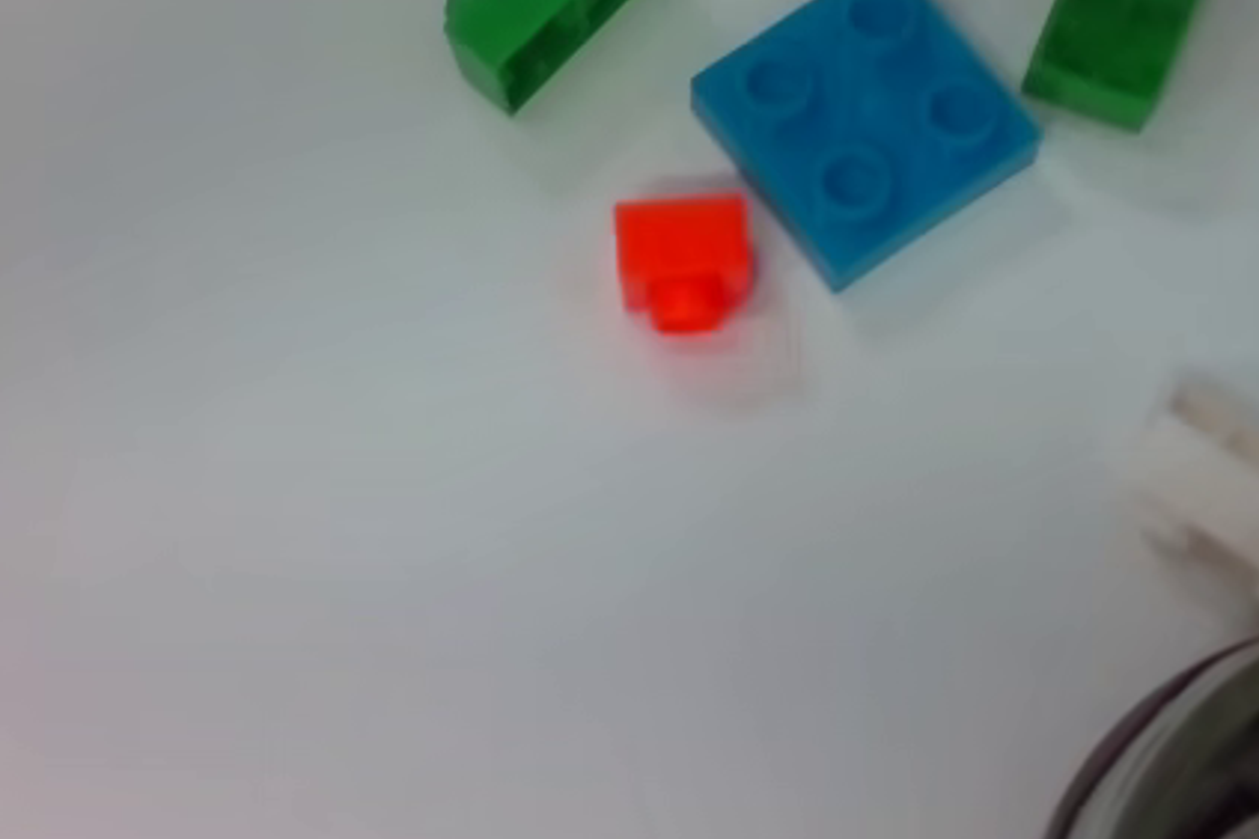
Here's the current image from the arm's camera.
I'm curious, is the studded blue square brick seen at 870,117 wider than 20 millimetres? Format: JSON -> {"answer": true}
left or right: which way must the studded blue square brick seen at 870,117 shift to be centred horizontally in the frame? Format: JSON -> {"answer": "left"}
